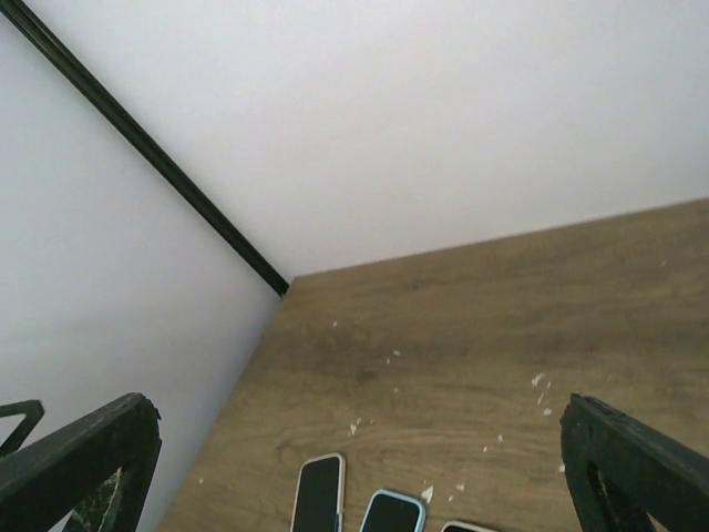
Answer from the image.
true distance point (543, 384) to the pinkish phone at (318, 493) (millimetres): 339
camera range to the pinkish phone at (318, 493) (millimetres): 599
the blue phone at (390, 513) depth estimate (millimetres): 520
